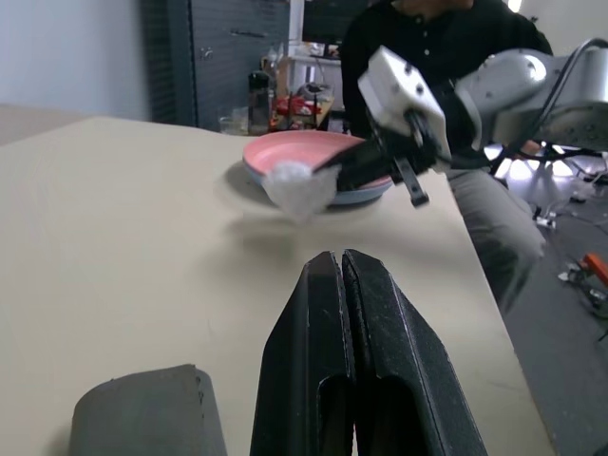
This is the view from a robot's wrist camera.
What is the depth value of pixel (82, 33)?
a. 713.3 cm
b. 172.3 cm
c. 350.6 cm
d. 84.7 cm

d

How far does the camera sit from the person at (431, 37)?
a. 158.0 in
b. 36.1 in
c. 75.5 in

b

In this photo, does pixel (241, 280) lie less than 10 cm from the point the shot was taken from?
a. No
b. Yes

a

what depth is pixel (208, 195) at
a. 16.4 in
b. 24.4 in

a

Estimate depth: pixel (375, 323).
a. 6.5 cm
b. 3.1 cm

a

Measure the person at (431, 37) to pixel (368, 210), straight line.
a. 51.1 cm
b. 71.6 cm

b

